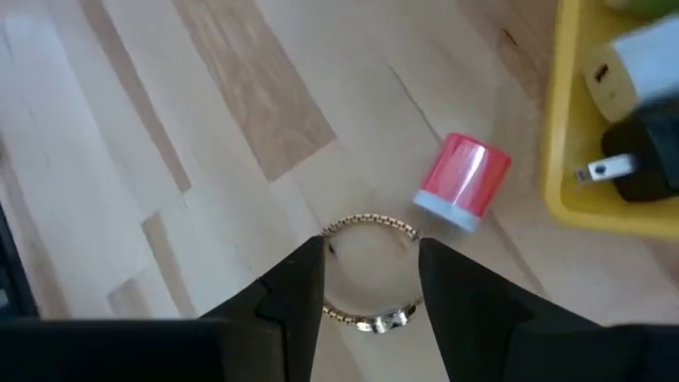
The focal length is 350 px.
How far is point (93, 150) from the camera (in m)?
0.229
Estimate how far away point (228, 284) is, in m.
0.194
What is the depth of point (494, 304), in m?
0.065
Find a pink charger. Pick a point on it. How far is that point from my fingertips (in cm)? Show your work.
Where the fingertips would meet: at (373, 252), depth: about 10.9 cm
Pink charger: at (460, 185), depth: about 13.8 cm
Ahead = object depth - fingertip depth = 13.8 - 10.9 = 2.9 cm
Right of the fingertips: about 3.8 cm
Down from the fingertips: about -2.2 cm
Straight-line distance = sqrt(ahead^2 + right^2 + down^2) = sqrt(2.9^2 + 3.8^2 + (-2.2)^2) = 5.3 cm
